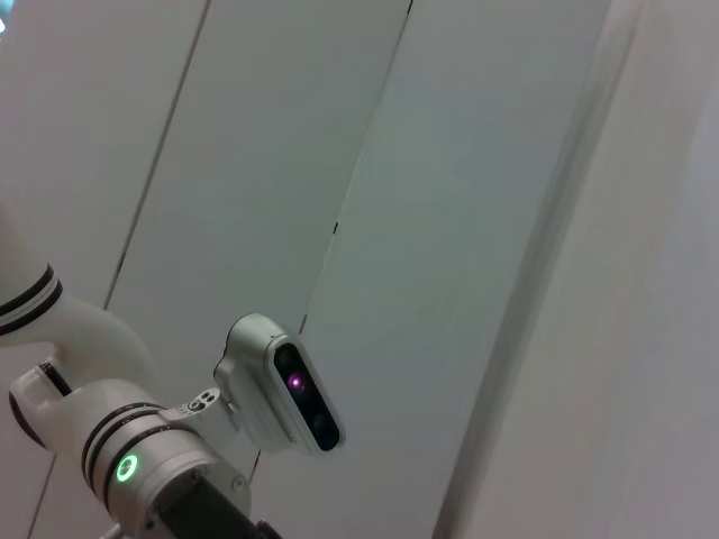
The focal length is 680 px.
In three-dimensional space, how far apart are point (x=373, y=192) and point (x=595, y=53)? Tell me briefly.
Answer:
The segment joining point (x=373, y=192) and point (x=595, y=53) has a length of 50 cm.
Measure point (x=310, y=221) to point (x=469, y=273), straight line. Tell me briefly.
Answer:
As the crow flies, point (x=310, y=221) to point (x=469, y=273) is 34 cm.
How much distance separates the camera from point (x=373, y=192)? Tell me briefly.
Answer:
Looking through the camera, point (x=373, y=192) is about 136 cm away.
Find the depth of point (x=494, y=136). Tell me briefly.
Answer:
From the lens, point (x=494, y=136) is about 131 cm away.
